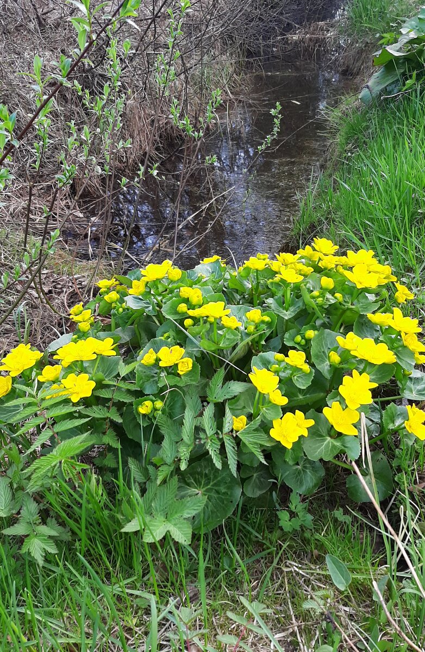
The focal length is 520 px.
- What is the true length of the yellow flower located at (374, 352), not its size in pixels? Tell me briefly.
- Estimated 42 millimeters.
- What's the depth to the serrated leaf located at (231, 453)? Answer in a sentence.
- That's 513 millimeters.
